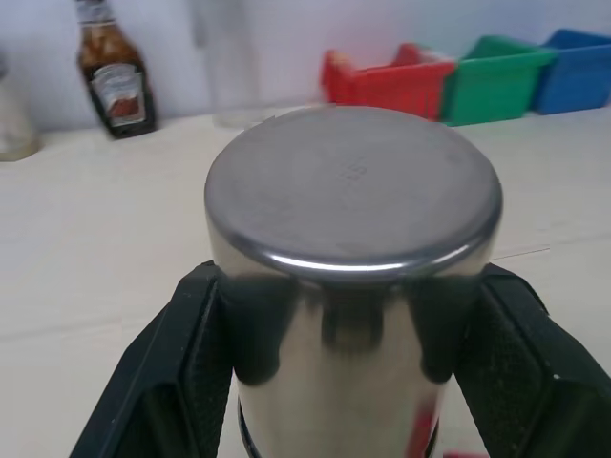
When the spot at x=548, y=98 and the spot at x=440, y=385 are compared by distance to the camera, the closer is the spot at x=440, y=385.
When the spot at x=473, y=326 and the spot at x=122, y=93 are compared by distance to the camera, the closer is the spot at x=473, y=326.
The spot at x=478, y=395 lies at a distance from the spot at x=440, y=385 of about 0.8 cm.
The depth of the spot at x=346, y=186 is 6.9 cm.
